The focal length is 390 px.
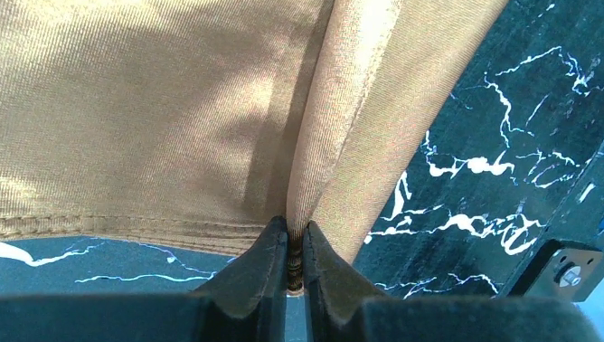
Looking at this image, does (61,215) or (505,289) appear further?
(505,289)

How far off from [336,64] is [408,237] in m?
0.106

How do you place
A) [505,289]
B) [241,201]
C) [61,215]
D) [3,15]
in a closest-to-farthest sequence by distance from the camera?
[3,15]
[61,215]
[241,201]
[505,289]

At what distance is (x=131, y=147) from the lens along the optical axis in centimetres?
11.7

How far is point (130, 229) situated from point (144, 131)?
0.036m

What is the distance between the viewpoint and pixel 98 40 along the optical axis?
0.098 metres

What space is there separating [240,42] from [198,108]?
0.023m

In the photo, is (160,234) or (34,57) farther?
(160,234)

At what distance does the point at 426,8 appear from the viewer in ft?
0.425

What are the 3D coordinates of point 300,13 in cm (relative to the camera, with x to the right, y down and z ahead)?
(0.0, -4.8, 11.9)

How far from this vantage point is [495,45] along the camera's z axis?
0.160 m

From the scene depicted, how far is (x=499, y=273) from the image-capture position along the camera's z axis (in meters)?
0.251

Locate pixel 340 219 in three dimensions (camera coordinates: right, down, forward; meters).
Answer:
(0.016, 0.020, 0.159)

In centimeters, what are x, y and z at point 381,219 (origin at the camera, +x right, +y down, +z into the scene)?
(3.7, 2.3, 18.2)

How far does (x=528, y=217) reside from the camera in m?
0.233

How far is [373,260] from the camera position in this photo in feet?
0.634

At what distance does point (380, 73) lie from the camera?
13.5cm

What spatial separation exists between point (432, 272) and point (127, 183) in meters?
0.170

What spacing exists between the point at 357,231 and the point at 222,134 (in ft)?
0.241

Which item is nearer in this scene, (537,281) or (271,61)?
(271,61)

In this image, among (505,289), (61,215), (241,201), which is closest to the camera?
(61,215)

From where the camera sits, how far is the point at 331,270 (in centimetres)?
9.2

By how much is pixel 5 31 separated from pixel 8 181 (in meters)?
0.041
